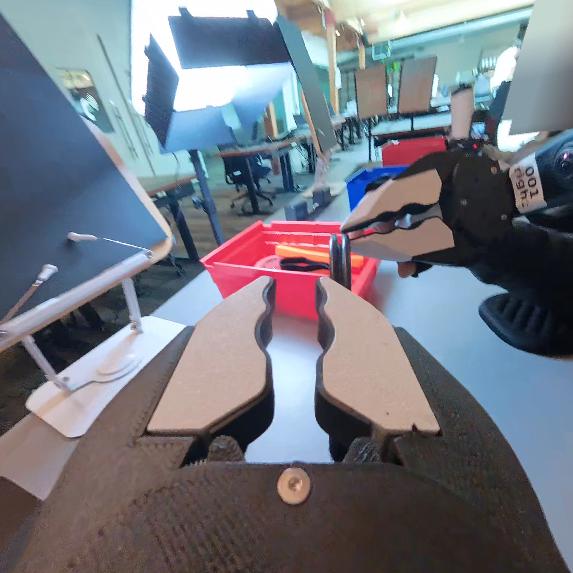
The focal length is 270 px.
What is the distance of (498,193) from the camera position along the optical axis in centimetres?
22.6

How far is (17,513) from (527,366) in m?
0.607

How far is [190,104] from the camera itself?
619mm

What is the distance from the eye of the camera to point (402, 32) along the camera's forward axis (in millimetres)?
5076

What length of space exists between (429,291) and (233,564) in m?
0.532

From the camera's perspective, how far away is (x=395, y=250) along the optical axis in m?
0.211

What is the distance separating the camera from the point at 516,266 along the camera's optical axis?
0.309 meters

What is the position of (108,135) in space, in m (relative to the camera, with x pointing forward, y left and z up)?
(4.560, 2.791, 2.347)

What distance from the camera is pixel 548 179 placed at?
0.190m

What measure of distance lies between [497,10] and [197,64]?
6578 mm

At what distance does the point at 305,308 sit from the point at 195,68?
375 mm

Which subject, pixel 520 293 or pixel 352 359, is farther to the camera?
pixel 520 293

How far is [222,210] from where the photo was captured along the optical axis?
4084mm

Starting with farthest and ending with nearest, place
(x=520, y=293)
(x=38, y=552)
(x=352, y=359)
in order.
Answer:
(x=520, y=293) > (x=352, y=359) > (x=38, y=552)

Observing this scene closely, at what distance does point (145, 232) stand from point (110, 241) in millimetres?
56

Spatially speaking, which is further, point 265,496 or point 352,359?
point 352,359

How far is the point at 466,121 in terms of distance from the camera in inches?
37.21

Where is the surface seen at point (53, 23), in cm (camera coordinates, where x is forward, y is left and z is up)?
(384.7, 300.5, 337.8)

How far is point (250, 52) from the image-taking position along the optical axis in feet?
1.381

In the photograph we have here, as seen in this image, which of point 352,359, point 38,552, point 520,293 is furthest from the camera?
point 520,293

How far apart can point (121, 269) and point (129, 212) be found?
0.332 feet

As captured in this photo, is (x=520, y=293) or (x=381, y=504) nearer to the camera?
(x=381, y=504)

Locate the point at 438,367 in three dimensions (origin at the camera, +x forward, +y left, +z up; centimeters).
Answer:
(7.6, -4.4, -2.4)
